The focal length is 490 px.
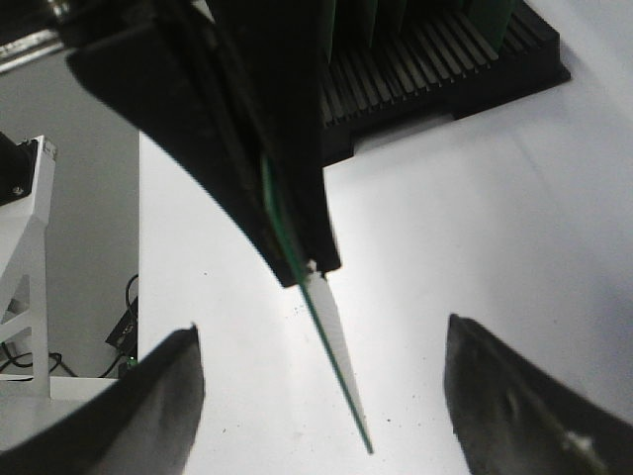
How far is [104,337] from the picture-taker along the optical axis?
1.317 meters

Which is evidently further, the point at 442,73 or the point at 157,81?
the point at 442,73

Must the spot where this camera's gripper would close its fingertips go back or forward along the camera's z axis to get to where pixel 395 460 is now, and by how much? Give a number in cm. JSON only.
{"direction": "forward", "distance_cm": 15.8}

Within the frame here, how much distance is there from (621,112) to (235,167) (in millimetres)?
348

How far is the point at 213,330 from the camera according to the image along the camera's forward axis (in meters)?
0.351

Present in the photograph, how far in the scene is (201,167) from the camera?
0.109 meters

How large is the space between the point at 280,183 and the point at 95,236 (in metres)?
1.563

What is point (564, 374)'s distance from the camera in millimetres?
274

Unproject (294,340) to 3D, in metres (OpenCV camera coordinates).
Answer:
(-0.013, 0.077, 0.329)

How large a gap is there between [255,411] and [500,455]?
0.810 ft

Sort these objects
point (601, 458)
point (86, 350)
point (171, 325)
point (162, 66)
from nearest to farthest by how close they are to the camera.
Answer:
point (601, 458)
point (162, 66)
point (171, 325)
point (86, 350)

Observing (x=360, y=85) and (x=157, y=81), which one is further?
(x=360, y=85)

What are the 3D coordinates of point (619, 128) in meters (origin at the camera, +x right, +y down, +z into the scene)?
(0.216, -0.069, 0.346)

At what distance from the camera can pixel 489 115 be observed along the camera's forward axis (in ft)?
1.262

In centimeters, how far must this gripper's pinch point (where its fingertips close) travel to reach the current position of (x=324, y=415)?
19.9

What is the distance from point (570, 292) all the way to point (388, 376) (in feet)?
0.396

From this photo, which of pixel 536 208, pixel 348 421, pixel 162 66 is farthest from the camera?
pixel 536 208

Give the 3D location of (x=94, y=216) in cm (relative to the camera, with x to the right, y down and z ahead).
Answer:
(-70.1, -3.2, 157.1)

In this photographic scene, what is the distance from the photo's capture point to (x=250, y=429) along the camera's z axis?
305 millimetres

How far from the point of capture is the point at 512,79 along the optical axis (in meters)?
0.376

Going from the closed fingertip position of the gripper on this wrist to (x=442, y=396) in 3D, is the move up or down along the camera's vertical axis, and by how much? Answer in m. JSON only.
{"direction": "down", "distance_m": 0.067}

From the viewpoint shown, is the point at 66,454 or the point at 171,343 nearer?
the point at 66,454

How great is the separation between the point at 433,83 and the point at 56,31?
318 millimetres

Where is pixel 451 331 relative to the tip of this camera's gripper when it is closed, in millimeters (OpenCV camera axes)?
(28, -8, -6)

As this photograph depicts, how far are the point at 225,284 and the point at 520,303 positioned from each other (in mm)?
206

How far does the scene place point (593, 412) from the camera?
0.074 m

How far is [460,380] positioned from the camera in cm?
10.4
